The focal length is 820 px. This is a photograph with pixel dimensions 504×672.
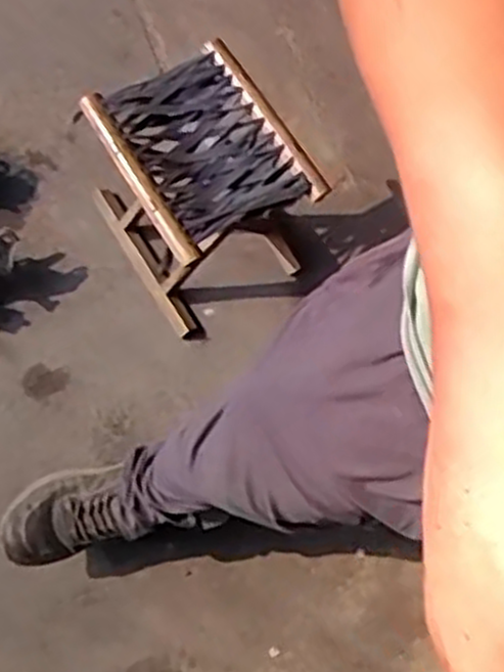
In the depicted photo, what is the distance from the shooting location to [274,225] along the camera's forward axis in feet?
4.55

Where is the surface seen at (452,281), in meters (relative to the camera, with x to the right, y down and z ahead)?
(0.052, -0.014, 0.212)

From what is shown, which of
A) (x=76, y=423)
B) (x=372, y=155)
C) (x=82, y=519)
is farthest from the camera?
(x=372, y=155)

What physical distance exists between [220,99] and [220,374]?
0.43 meters

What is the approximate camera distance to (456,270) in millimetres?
211

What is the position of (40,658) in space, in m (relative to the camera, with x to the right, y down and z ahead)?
(-0.298, 0.452, 1.216)

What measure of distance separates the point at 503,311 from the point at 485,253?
0.053ft

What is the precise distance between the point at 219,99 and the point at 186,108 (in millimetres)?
52

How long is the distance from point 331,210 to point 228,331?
11.48 inches

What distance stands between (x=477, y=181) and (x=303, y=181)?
3.114 feet

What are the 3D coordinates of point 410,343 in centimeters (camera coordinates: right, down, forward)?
(9.8, 0.4, 50.7)

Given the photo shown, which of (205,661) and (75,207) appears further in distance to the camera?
(75,207)

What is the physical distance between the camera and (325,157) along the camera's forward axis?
57.52 inches

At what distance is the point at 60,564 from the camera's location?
1239mm

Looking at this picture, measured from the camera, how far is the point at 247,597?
1.23 m

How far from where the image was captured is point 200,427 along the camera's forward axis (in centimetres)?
83.5

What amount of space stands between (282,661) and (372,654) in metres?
0.13

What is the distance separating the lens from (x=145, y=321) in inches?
53.59

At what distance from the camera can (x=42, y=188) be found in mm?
1520

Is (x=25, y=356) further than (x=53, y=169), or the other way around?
(x=53, y=169)

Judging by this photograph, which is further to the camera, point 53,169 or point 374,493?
point 53,169

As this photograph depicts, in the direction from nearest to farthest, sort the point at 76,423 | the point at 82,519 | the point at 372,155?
the point at 82,519
the point at 76,423
the point at 372,155

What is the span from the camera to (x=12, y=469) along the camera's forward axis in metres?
1.29
